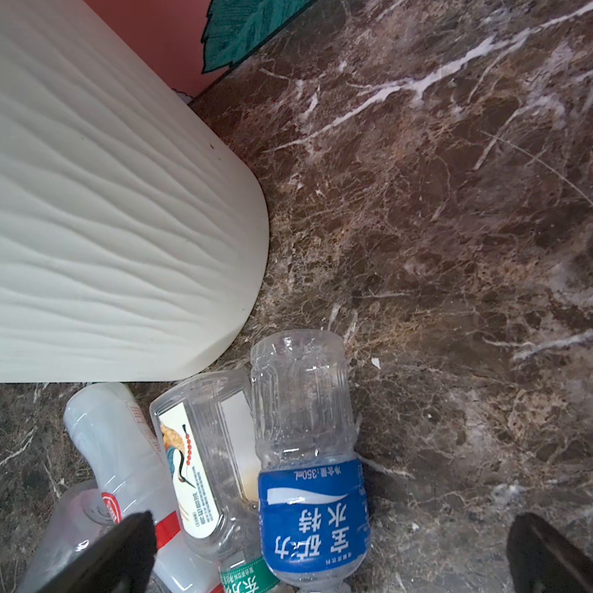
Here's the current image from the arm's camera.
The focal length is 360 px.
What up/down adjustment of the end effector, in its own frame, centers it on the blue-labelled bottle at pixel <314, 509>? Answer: The gripper should go 2.9 in down.
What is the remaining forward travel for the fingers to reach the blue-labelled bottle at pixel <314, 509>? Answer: That'd be 2.5 in.
